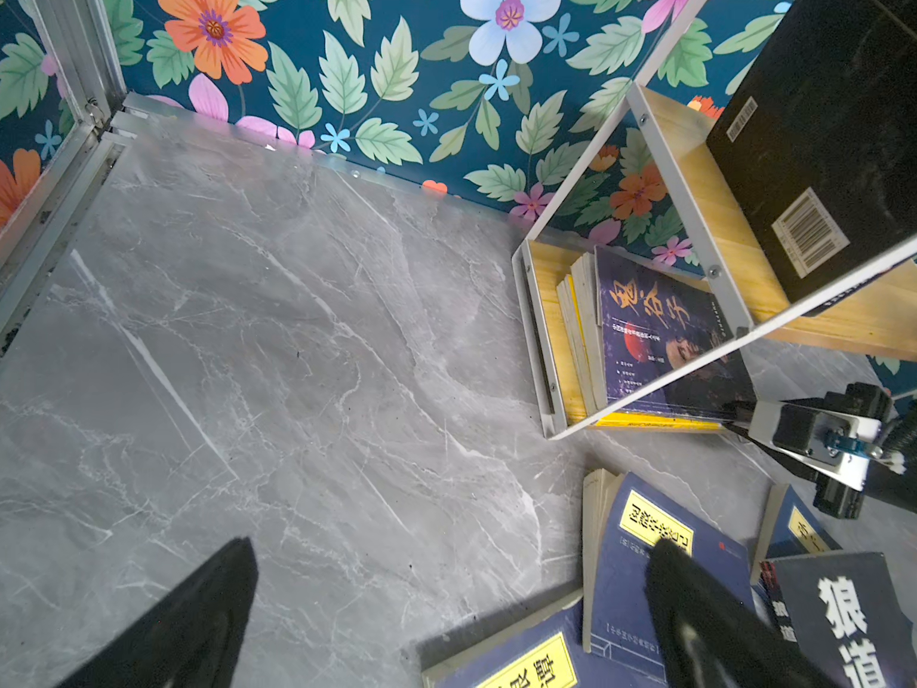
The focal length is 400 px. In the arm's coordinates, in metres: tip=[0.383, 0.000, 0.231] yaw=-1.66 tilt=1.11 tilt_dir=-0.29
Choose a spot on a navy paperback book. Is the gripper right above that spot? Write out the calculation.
Navy paperback book: pixel (645, 517)
Where the gripper would land: (329, 609)
Error right in the picture ≈ 0.253 m
Error up in the picture ≈ 0.062 m
Picture right, in the arm's axes = (cos(yaw), sin(yaw)) = (cos(-1.66), sin(-1.66)) = (-0.089, -0.996)
Picture up, in the arm's axes = (-sin(yaw), cos(yaw)) = (0.996, -0.089)
Move = error right * picture right + error up * picture up = 0.253 * (-0.089, -0.996) + 0.062 * (0.996, -0.089) = (0.039, -0.258) m
Goal = tip + move = (0.383, 0.000) + (0.039, -0.258) = (0.422, -0.258) m
Length of the move = sqrt(0.039^2 + (-0.258)^2) = 0.261 m
Lined up (within 0.02 m)? 0.261 >= 0.02, so no
